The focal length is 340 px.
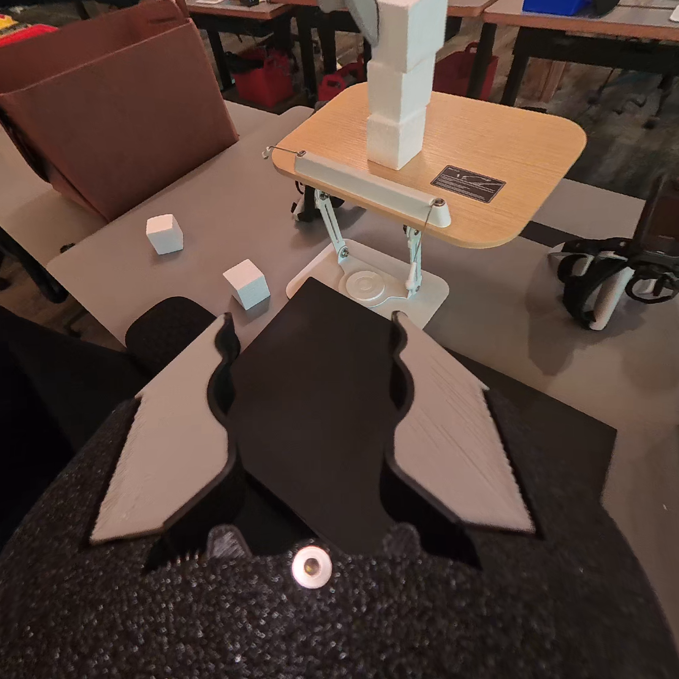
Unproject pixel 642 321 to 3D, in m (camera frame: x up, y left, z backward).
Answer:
(0.021, -0.408, -0.497)

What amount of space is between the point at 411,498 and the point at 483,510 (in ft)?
0.04

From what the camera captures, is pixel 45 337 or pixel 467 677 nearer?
pixel 467 677

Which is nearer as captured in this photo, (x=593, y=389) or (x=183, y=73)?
(x=593, y=389)

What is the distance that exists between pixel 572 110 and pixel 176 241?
280.5 cm

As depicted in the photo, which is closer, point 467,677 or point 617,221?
point 467,677

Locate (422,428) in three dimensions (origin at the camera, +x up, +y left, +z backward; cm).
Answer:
(-2.2, -1.9, -8.2)

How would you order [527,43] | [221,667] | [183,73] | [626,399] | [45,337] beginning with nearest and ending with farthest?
[221,667], [45,337], [626,399], [183,73], [527,43]

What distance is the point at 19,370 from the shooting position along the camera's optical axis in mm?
279

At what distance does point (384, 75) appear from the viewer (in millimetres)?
358

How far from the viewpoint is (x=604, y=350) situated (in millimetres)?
475

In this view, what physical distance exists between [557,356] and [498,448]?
1.528 feet

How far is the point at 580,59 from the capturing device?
143.2cm

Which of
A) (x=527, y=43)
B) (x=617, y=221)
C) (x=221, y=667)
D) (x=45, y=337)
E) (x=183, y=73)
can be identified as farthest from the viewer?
(x=527, y=43)

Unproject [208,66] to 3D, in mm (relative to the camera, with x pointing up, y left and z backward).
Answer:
(591, 292, -743)

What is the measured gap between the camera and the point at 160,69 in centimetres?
67.3

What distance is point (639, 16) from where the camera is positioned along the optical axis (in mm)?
1285

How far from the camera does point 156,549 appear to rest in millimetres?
54

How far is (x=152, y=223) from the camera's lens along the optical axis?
61.5cm

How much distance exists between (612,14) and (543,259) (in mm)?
1400

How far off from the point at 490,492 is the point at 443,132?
0.49 m

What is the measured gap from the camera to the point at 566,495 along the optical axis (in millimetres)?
69

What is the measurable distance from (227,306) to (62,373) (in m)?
0.27
